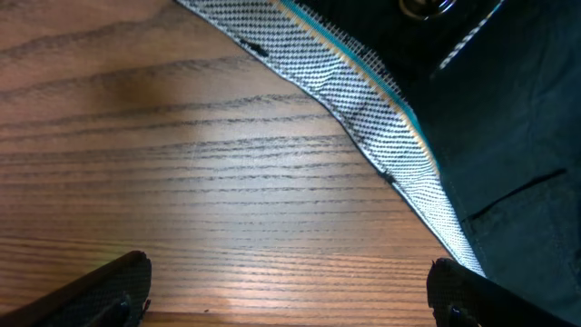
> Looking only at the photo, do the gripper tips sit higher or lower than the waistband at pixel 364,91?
lower
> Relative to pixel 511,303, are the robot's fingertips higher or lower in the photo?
higher
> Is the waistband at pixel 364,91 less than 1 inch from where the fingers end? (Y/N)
N
